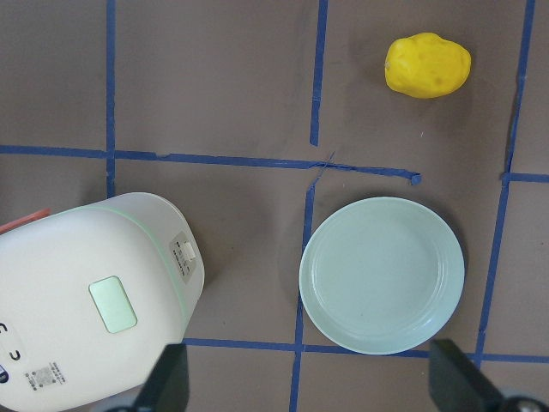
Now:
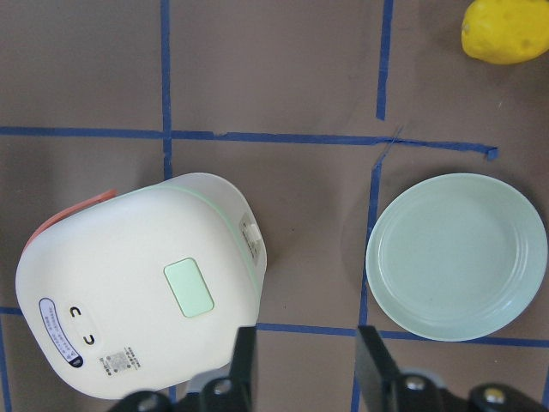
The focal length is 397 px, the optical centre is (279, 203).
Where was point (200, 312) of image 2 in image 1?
[123, 327]
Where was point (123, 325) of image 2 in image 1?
[48, 341]
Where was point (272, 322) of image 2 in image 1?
[211, 337]
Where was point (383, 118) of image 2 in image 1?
[316, 144]
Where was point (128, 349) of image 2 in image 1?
[53, 365]
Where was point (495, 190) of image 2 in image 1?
[417, 212]
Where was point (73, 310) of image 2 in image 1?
[0, 326]
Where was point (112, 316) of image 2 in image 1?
[38, 332]
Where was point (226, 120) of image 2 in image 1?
[168, 142]
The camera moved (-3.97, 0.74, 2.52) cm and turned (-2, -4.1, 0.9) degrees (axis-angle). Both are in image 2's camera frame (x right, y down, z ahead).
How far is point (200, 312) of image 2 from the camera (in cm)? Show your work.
Match in image 1: (123, 327)
Lens distortion: small
Without the rotation = (123, 327) rotated by (2, 4.1, -0.9) degrees = (158, 311)
Disparity in x = 158 − 200 = -42 px
Pixels from centre = 158 − 279 = -121 px
Depth = (focal length × move right − pixels from centre × move ahead) / disparity = (397 × (-3.97) − (-121) × 2.52) / (-42) = (-1576.09 − (-304.92)) / (-42) = -1271.17 / (-42) = 30.3 cm
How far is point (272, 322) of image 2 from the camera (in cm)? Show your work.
Match in image 1: (211, 337)
Lens distortion: small
Without the rotation = (211, 337) rotated by (2, 4.1, -0.9) degrees = (242, 321)
Disparity in x = 242 − 272 = -30 px
Pixels from centre = 242 − 279 = -37 px
Depth = (focal length × move right − pixels from centre × move ahead) / disparity = (397 × (-3.97) − (-37) × 2.52) / (-30) = (-1576.09 − (-93.24)) / (-30) = -1482.85 / (-30) = 49.4 cm
